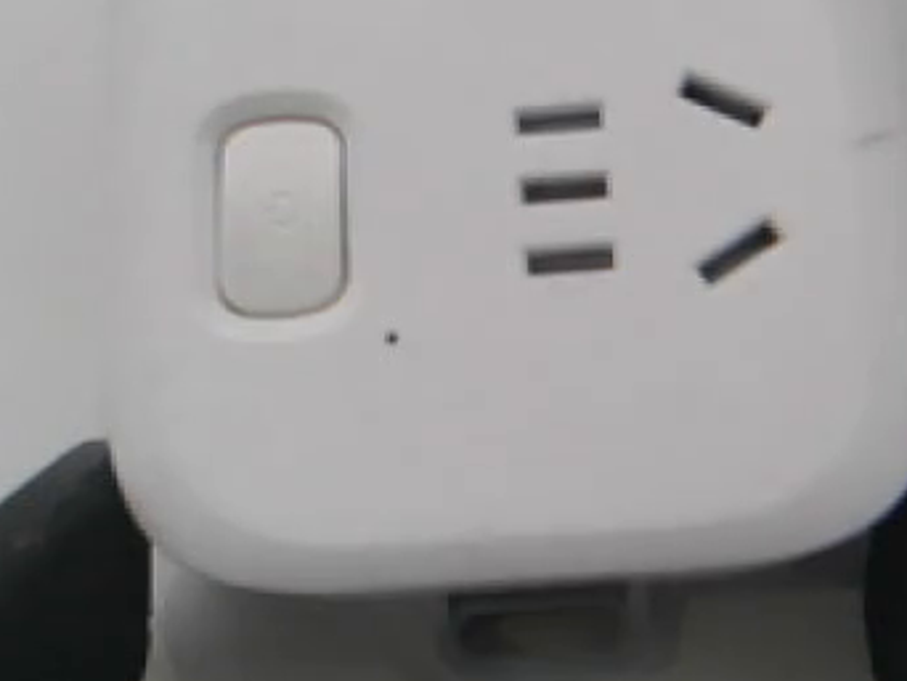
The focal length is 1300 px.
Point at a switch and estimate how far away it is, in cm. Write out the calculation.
Pixel: (279, 165)
Edges: (281, 120), (281, 316)
Size in pixels = 316 - 120 = 196 px
Real size ≈ 1.6 cm
Distance from the camera = focal length × real size / size in pixels = 1300 × 1.6 / 196 = 10.6 cm
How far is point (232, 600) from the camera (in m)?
0.132
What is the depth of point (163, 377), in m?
0.102
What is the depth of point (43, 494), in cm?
10.4
